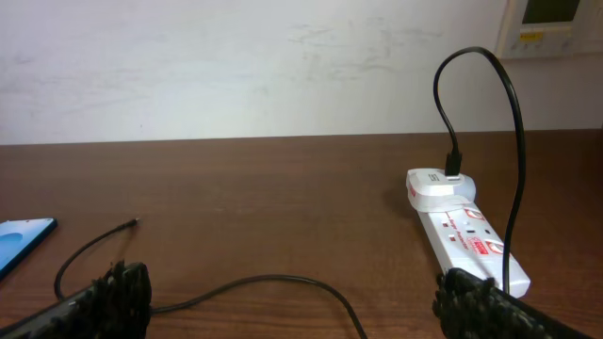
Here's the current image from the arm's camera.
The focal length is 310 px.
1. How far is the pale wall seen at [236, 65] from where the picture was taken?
566 mm.
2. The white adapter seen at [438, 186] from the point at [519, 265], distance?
104 mm.
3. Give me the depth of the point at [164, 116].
623 mm.
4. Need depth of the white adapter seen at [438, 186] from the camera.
343 mm.
